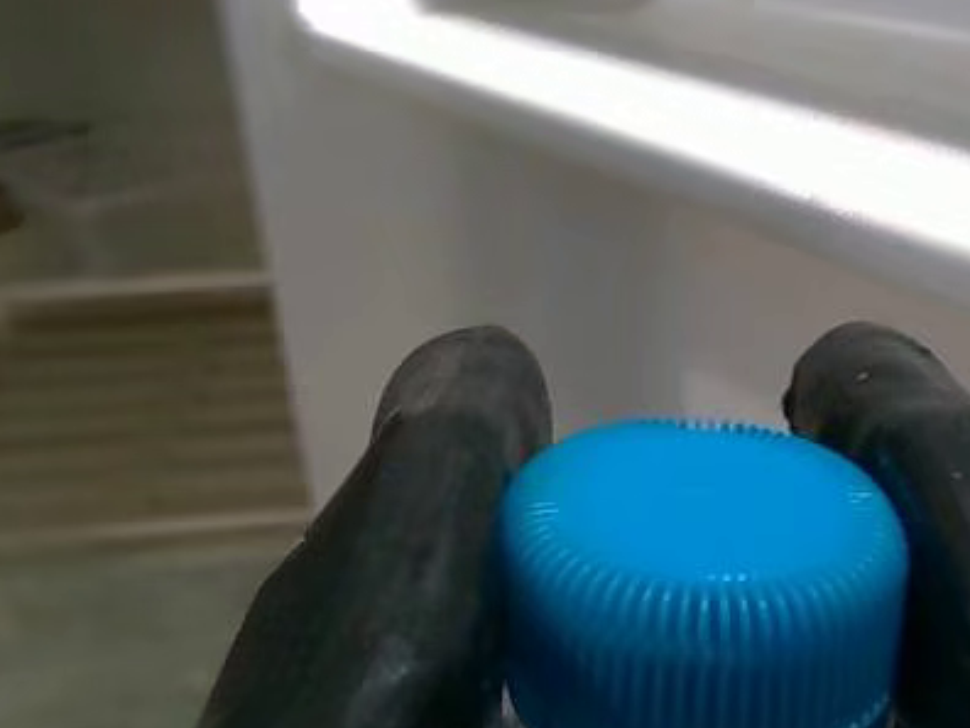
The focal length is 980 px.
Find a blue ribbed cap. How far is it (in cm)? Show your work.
Pixel: (704, 572)
Opposite edges: (510, 618), (900, 618)
Size in pixels = 900 − 510 = 390 px
True size ≈ 2.6 cm
Distance from the camera = focal length × true size / size in pixels = 980 × 2.6 / 390 = 6.5 cm
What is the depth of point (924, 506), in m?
0.068
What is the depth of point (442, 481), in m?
0.069
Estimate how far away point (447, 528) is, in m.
0.065
